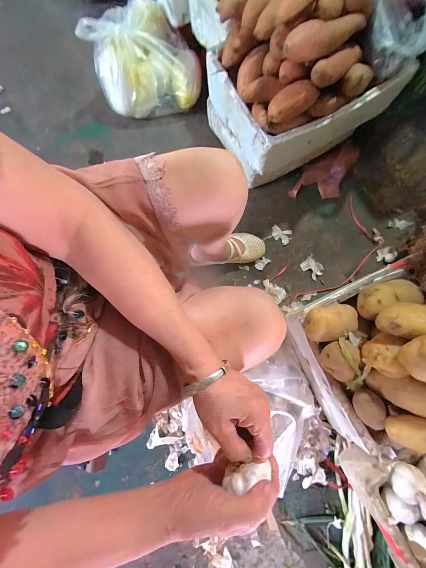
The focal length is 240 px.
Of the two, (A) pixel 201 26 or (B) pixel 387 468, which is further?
(A) pixel 201 26

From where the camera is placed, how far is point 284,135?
0.609 metres

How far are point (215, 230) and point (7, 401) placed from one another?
31.7 cm

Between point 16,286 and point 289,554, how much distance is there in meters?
0.902

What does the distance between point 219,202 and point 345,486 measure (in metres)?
0.807

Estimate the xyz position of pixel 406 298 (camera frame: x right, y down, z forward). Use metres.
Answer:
(0.378, 0.028, 0.470)

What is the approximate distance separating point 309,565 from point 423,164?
1242 mm

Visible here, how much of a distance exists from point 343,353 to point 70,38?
4.080 feet

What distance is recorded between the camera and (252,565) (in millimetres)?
621

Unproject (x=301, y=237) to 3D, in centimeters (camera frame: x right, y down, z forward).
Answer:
(30.4, -16.1, 82.8)

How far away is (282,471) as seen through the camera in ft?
1.720

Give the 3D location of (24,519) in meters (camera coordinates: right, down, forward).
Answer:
(-0.200, 0.250, 0.256)

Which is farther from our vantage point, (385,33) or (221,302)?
(385,33)

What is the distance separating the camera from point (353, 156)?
895 mm

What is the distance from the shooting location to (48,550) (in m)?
0.236

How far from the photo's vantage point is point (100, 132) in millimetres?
919

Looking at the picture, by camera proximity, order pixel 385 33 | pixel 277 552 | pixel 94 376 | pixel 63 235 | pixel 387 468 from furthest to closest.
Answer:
1. pixel 277 552
2. pixel 385 33
3. pixel 387 468
4. pixel 94 376
5. pixel 63 235

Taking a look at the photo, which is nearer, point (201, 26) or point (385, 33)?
point (385, 33)

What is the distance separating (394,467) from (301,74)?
819 mm

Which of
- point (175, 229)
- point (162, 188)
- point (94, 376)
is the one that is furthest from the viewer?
point (175, 229)

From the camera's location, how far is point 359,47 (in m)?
0.573

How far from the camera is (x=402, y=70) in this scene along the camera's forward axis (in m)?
0.592

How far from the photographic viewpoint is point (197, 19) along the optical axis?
2.656ft
